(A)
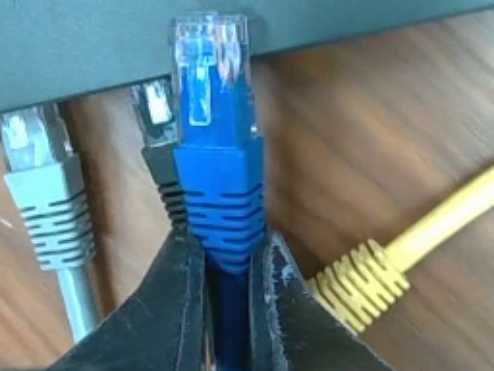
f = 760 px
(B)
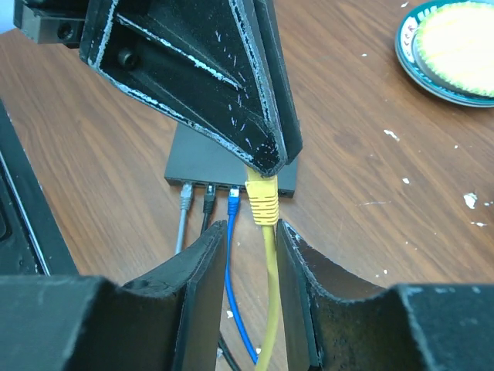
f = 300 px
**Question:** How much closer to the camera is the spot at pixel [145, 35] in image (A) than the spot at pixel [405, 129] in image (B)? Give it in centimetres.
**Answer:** 28.2

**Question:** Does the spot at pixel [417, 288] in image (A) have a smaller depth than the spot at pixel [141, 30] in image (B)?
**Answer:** no

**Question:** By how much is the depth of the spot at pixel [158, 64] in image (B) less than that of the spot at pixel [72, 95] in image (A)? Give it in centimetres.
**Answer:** 2.0

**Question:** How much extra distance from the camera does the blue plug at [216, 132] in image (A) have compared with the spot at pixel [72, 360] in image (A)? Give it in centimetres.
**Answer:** 3.4

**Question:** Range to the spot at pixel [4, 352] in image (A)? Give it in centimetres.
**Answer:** 17.6

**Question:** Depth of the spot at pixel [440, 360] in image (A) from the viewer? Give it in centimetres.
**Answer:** 15.6

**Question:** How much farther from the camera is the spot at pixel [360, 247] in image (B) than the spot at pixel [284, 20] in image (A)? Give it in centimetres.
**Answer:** 22.8

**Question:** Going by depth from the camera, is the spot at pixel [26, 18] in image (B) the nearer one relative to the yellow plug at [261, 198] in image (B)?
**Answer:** yes

